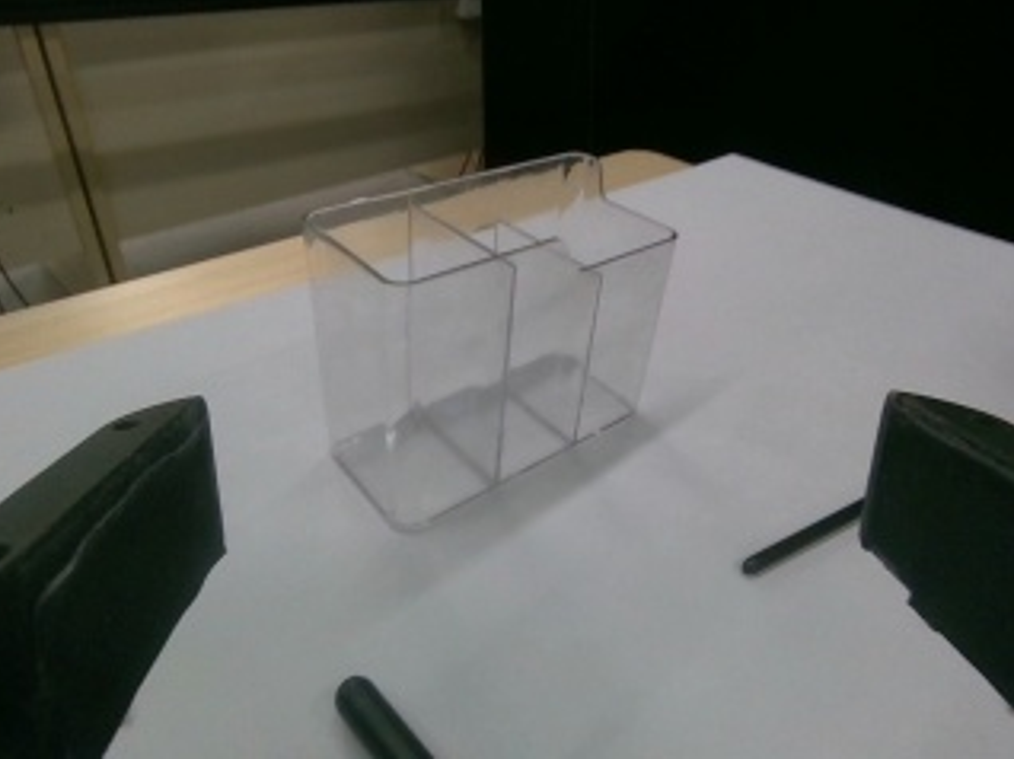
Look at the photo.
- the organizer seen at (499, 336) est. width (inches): 5.3
